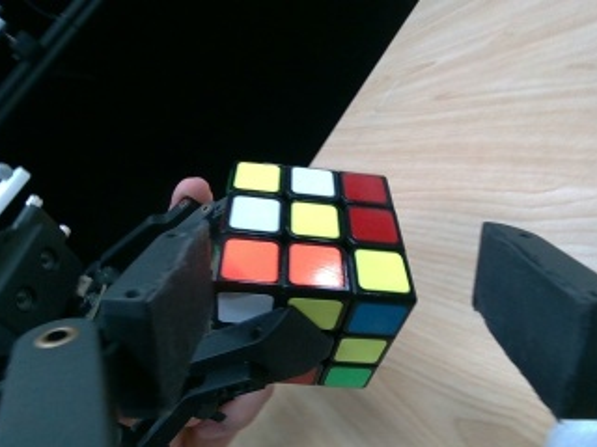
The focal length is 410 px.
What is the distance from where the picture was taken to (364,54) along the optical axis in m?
1.134

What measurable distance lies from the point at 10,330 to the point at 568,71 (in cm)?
31.9

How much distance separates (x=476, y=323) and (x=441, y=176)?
0.123 metres

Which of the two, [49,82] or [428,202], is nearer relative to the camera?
[428,202]

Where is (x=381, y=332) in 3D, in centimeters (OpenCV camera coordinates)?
(3.0, 3.9, 14.6)

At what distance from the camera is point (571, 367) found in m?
0.066

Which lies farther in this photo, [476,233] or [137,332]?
[476,233]

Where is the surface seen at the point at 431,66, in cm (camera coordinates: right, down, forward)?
(13.3, -15.7, 39.8)

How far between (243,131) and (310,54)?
0.915 feet

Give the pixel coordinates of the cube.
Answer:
(312, 252)

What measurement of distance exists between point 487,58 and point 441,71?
53 mm

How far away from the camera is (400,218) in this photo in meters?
0.299

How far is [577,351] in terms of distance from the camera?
6.4cm

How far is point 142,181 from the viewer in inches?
36.12

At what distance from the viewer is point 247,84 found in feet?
3.275

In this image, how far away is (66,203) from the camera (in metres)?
0.856

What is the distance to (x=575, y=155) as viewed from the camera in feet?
0.696

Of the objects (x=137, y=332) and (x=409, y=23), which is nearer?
(x=137, y=332)
